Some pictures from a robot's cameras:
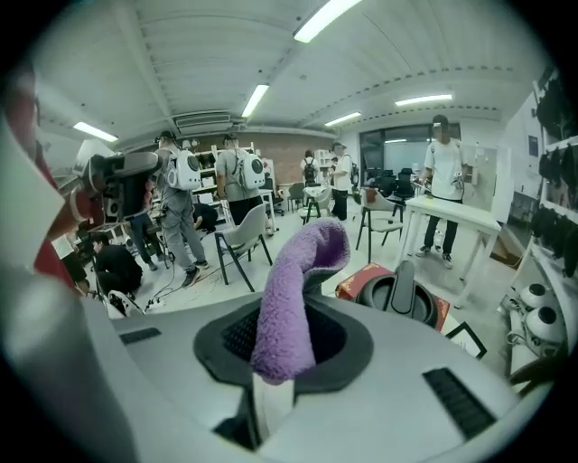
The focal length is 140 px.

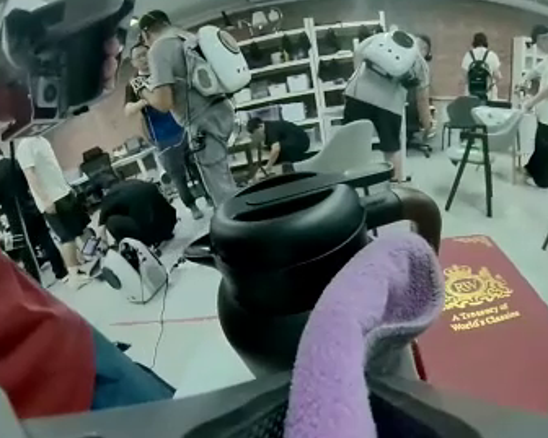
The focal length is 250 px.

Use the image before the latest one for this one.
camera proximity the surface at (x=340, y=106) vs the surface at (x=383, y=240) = surface at (x=383, y=240)
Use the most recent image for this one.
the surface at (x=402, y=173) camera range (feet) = 7.3
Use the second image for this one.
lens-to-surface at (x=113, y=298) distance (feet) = 6.0
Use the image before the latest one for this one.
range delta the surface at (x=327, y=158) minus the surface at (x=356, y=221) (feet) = 7.1
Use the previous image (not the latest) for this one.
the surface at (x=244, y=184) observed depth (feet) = 5.3
